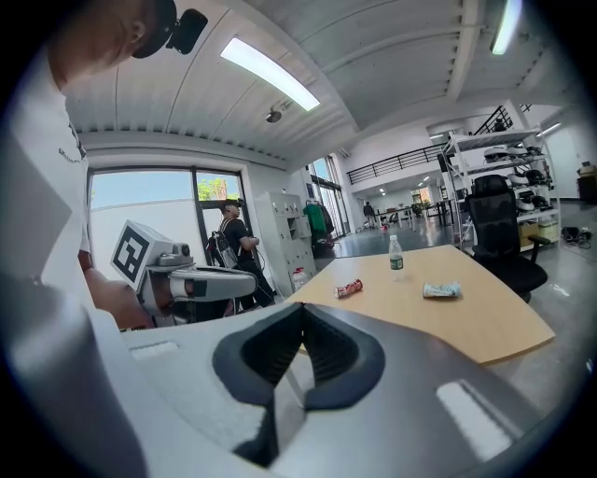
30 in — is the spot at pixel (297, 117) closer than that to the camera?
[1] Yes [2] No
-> [2] No
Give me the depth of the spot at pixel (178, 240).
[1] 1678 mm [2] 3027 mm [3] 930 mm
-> [1] 1678 mm
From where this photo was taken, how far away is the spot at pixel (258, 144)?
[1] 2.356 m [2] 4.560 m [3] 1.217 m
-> [1] 2.356 m
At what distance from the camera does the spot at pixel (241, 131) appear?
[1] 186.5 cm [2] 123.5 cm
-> [1] 186.5 cm
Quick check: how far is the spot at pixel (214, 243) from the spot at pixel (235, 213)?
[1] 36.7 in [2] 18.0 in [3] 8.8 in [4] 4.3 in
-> [2] 18.0 in
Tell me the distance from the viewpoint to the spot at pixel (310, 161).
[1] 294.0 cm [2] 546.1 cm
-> [1] 294.0 cm
